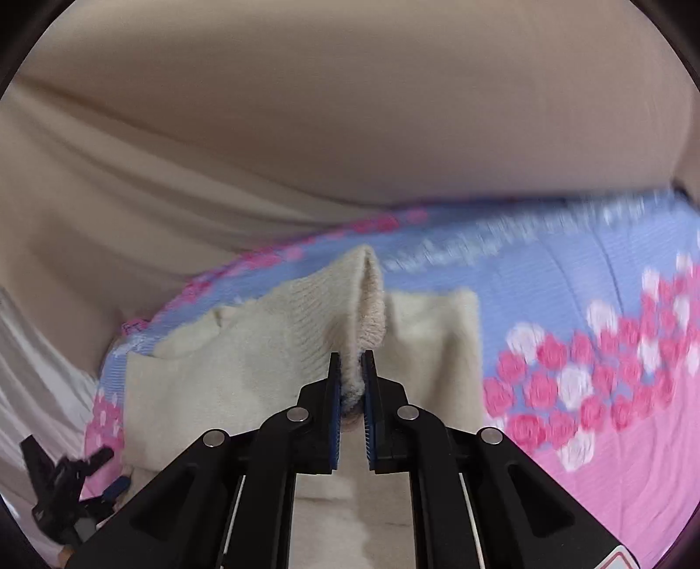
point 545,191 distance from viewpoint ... 0.259 meters
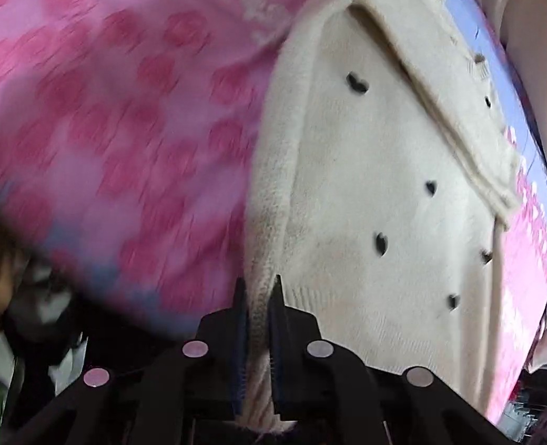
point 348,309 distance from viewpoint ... 0.187 meters
